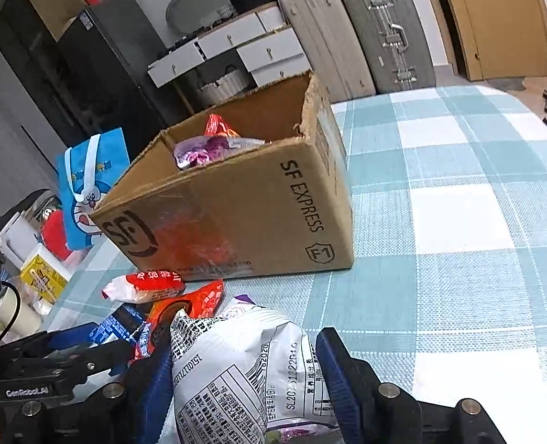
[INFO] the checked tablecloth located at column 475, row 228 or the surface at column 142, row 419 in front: The surface at column 142, row 419.
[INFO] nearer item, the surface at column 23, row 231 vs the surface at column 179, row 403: The surface at column 179, row 403.
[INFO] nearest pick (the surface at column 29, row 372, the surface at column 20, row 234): The surface at column 29, row 372.
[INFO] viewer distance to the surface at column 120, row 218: 21 cm.
